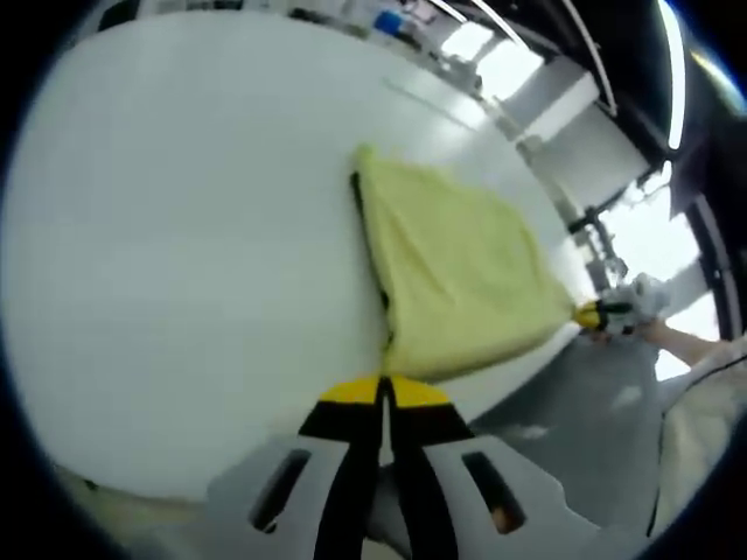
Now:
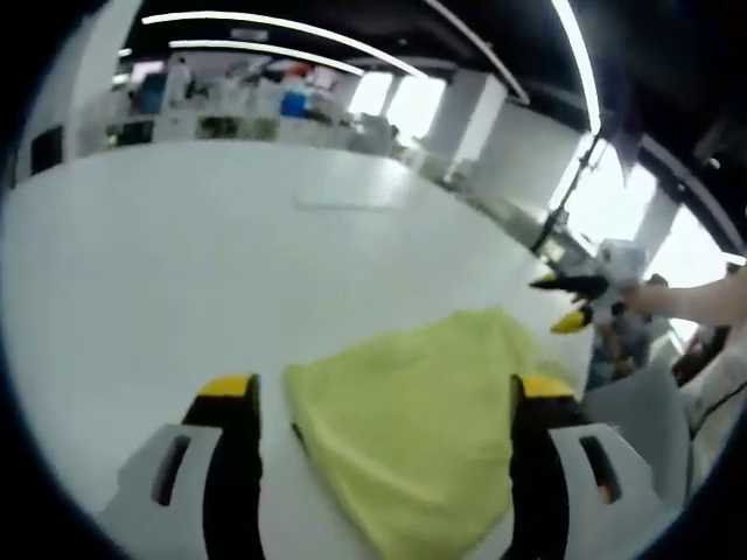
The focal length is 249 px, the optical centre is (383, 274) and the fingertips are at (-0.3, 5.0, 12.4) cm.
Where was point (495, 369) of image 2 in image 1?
[511, 244]
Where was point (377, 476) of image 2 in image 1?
[413, 240]
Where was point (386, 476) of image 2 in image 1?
[419, 246]
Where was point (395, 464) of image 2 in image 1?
[427, 244]
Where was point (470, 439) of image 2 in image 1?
[486, 270]
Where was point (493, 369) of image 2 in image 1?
[508, 242]
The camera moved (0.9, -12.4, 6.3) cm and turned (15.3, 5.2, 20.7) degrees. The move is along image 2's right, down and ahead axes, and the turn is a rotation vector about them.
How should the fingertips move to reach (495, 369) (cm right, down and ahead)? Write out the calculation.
Match in image 1: (511, 244)
Lens distortion: too large to triangulate
Depth by eye ≈ 27.0 cm
Right of the camera ≈ 13.9 cm
Down from the camera ≈ 11.8 cm
From the fingertips = (right, down, depth) - fingertips = (13.9, 11.8, 27.0) - (-0.3, 5.0, 12.4) = (14.2, 6.8, 14.6) cm
Is that point where the fingertips would close? no
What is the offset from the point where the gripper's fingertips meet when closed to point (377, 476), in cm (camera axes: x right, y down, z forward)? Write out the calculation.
Match in image 1: (413, 240)
Lens distortion: too large to triangulate
Depth by eye ≈ 13.6 cm
Right of the camera ≈ -0.4 cm
Down from the camera ≈ 14.7 cm
From the fingertips = (right, down, depth) - fingertips = (-0.4, 14.7, 13.6) - (-0.3, 5.0, 12.4) = (-0.1, 9.7, 1.2) cm
Is that point where the fingertips would close? no
